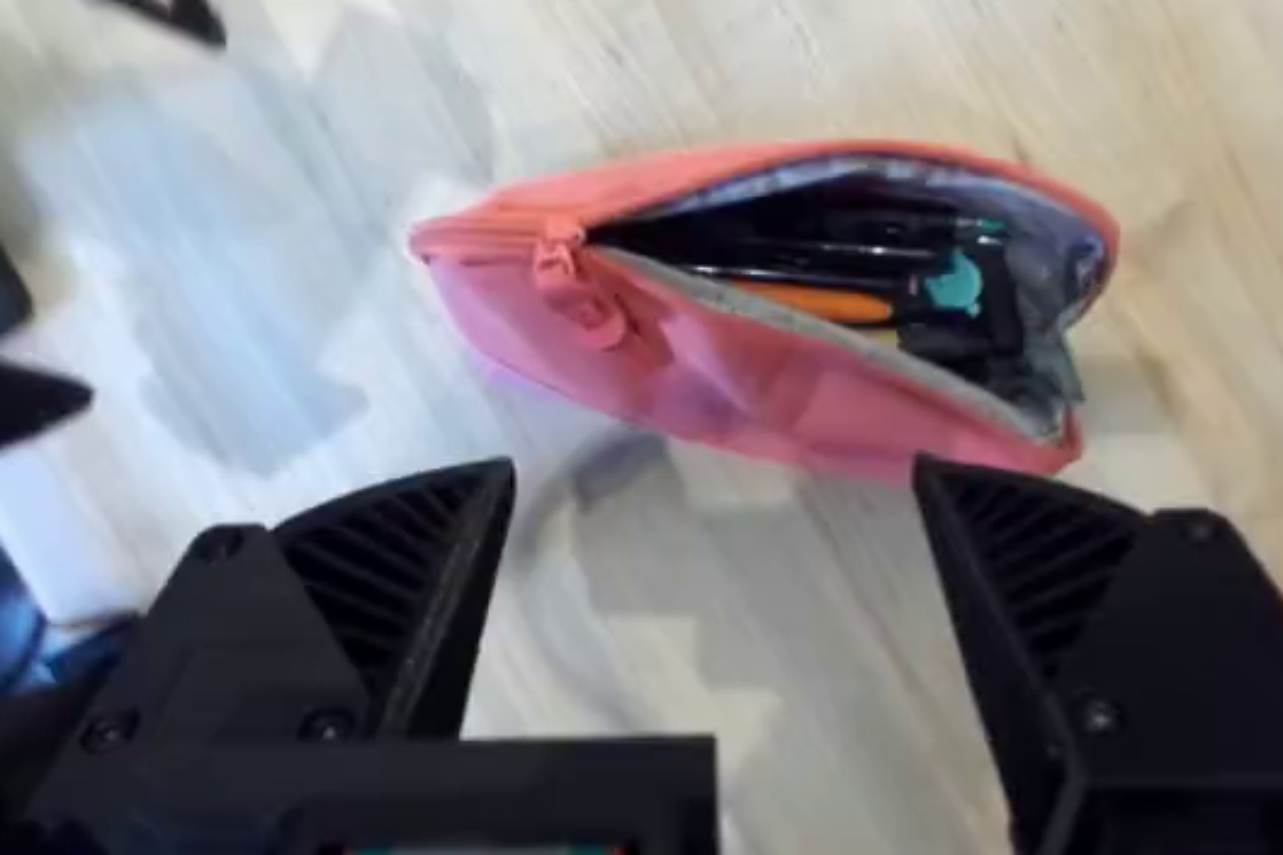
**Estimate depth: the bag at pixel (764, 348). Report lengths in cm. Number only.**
27.3

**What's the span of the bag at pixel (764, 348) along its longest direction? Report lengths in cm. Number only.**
21.5

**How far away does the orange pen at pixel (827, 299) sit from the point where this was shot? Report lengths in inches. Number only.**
11.7

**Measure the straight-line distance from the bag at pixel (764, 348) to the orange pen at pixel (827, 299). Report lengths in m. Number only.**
0.038

